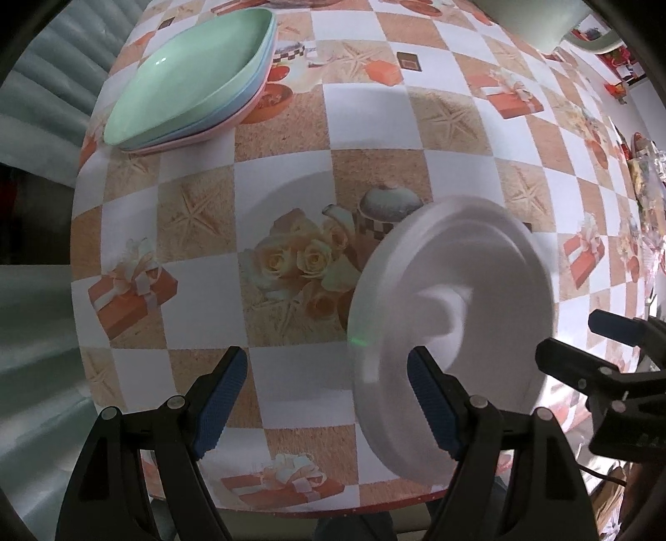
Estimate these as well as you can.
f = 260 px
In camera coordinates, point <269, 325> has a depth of 6 inches.
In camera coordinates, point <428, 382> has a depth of 3 inches.
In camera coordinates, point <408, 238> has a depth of 4 inches.
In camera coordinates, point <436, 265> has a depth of 5 inches.
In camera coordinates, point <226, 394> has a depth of 3 inches.
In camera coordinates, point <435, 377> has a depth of 3 inches.
